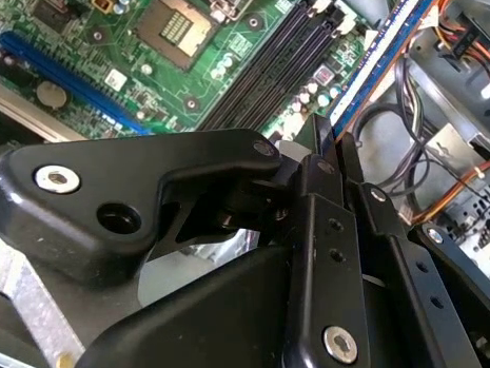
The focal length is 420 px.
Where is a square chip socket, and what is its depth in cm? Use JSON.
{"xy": [174, 27], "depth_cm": 27.9}
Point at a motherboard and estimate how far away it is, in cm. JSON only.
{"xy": [126, 19], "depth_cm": 27.7}
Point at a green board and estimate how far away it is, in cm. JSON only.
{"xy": [169, 98], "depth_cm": 30.2}
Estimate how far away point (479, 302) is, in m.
0.095
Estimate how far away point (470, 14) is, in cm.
26.1
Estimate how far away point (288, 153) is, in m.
0.131
